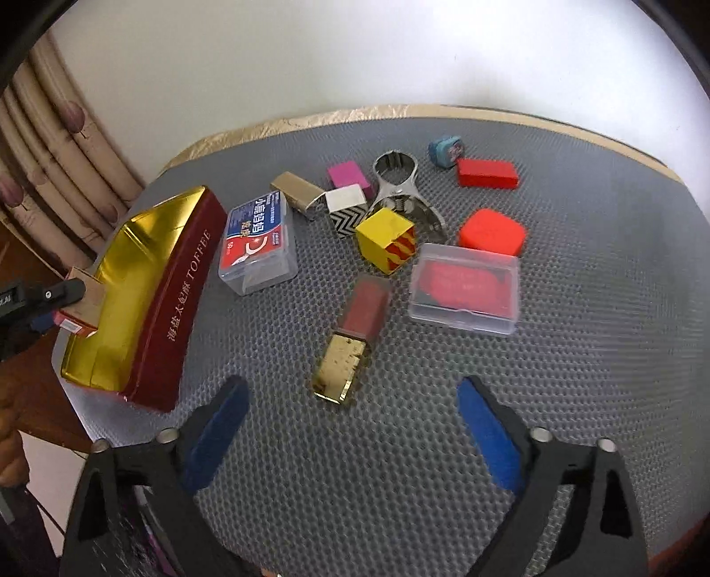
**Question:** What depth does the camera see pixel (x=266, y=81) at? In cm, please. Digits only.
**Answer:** 37.0

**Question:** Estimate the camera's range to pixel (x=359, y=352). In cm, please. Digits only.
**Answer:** 17.6

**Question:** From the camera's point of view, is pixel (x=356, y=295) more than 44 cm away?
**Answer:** No

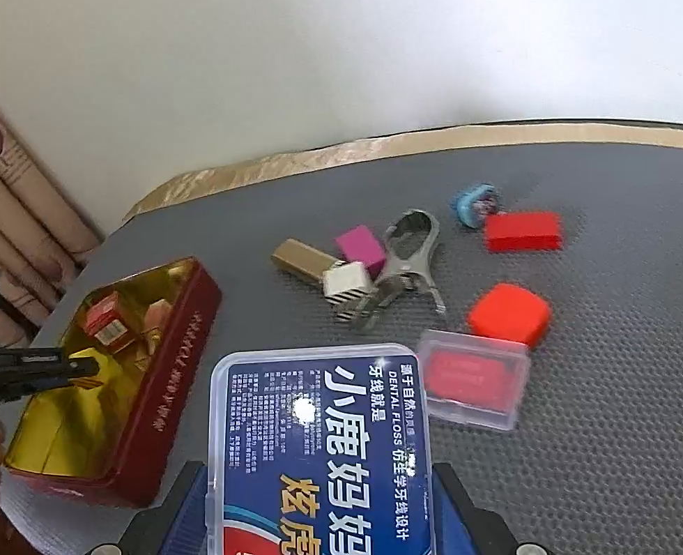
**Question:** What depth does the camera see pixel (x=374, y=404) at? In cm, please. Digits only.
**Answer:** 10.9

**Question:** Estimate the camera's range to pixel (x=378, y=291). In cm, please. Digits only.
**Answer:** 38.0

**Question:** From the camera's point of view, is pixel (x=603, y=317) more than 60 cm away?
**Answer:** No

